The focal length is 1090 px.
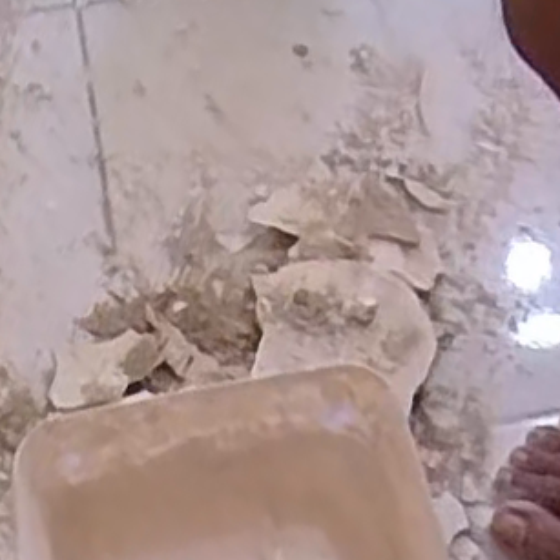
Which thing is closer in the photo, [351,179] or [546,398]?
[546,398]

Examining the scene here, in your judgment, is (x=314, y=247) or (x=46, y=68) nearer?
(x=314, y=247)

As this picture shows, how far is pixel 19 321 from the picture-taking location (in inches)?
27.10

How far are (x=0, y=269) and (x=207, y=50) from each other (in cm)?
23.0

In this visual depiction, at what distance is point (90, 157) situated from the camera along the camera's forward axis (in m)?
0.754

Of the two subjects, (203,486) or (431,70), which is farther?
(431,70)

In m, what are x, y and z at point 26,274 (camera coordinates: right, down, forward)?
(-0.164, -0.003, 0.705)

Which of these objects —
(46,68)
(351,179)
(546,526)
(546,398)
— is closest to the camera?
(546,526)

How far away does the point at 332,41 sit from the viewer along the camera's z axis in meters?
0.814

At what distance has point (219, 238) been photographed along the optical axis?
71.5 centimetres

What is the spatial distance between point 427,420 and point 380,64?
0.280 m

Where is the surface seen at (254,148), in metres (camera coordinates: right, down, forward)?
(-0.018, -0.091, 0.756)

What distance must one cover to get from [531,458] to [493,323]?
0.093 meters

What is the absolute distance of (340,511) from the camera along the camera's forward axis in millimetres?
602

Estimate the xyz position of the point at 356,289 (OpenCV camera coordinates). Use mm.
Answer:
(46, 5, 674)

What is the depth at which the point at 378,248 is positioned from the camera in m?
0.694

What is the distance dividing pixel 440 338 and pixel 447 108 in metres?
0.185

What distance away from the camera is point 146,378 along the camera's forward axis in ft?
2.160

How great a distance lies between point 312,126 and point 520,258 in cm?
16.9

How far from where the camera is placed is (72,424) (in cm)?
56.1

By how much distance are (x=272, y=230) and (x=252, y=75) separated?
151 millimetres

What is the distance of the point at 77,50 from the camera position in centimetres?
81.4

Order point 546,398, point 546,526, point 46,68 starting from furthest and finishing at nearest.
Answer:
point 46,68 → point 546,398 → point 546,526
